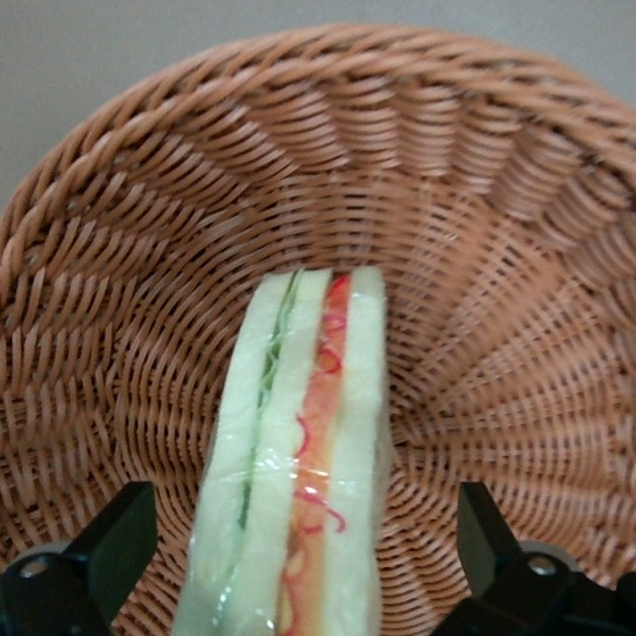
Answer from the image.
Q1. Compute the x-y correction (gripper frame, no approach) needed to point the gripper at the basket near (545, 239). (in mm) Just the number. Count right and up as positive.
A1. +85, +79

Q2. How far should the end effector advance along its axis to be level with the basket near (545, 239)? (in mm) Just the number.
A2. 40

